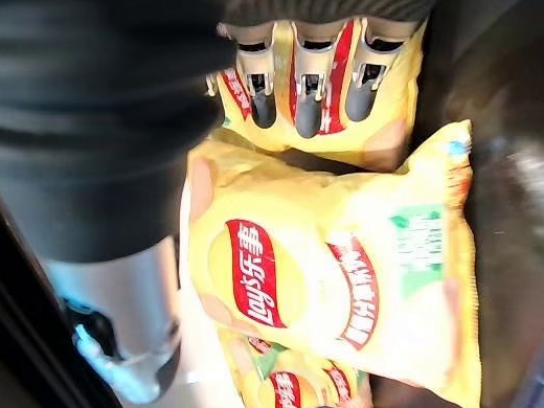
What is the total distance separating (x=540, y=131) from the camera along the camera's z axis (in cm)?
11.7

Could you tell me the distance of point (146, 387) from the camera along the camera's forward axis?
0.09m

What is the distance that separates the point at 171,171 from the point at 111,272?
2.5 centimetres

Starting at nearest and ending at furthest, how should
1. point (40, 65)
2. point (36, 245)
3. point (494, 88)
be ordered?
point (40, 65) < point (36, 245) < point (494, 88)

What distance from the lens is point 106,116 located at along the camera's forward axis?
5.1 cm

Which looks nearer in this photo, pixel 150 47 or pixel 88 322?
pixel 150 47

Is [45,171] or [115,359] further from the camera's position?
[115,359]

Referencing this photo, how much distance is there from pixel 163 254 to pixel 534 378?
0.17 meters

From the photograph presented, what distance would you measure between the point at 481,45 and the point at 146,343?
0.15m

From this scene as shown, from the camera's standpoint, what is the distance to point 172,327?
83 millimetres

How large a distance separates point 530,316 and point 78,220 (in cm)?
16.8

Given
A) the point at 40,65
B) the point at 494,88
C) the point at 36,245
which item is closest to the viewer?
the point at 40,65

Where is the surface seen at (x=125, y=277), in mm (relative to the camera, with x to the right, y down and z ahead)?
(-31, 16, 69)

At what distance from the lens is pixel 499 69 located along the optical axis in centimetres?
12.6

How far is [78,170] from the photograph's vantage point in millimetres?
52

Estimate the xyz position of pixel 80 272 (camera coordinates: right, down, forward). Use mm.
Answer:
(-39, 14, 66)

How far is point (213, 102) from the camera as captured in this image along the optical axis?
7.2cm

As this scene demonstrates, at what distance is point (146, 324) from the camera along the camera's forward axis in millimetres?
77

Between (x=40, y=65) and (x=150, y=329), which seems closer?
(x=40, y=65)

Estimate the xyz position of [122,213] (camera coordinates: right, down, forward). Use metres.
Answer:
(-0.028, 0.002, 0.061)

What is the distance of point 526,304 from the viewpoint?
140 millimetres

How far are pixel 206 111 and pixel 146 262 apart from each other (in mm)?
34

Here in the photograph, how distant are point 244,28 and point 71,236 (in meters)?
0.09
